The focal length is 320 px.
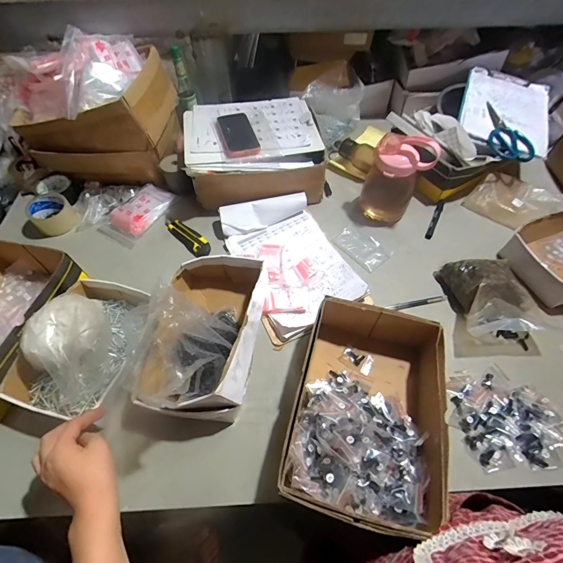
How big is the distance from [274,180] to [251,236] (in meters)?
0.145

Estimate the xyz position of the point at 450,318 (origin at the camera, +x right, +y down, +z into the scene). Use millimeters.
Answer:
(347, 77, 662)

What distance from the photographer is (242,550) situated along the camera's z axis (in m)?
1.257

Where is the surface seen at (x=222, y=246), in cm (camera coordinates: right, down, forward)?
(-13.8, -8.3, 75.9)

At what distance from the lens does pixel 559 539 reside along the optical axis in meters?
0.252

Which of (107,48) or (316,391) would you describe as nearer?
(316,391)

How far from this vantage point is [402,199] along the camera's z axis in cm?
80.0

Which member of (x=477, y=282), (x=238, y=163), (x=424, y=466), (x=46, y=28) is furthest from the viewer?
(x=46, y=28)

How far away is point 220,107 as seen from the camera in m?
0.880

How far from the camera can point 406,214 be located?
0.809 meters

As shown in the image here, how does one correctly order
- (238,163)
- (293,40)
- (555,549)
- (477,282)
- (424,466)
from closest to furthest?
(555,549)
(424,466)
(477,282)
(238,163)
(293,40)

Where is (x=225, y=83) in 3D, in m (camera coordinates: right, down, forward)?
(-0.166, -0.585, 0.949)

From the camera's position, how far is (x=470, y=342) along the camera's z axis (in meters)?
0.632

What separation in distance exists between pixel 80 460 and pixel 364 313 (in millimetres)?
452

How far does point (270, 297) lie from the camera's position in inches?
25.75

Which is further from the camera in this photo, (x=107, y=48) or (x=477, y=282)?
(x=107, y=48)

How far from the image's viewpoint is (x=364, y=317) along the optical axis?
57.1cm

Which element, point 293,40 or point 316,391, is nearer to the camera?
point 316,391

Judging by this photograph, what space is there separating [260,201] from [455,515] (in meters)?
0.664

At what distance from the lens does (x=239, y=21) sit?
83.6 cm

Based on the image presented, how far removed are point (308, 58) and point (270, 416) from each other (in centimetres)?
106.9

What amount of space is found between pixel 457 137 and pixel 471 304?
0.441m

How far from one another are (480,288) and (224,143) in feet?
2.100
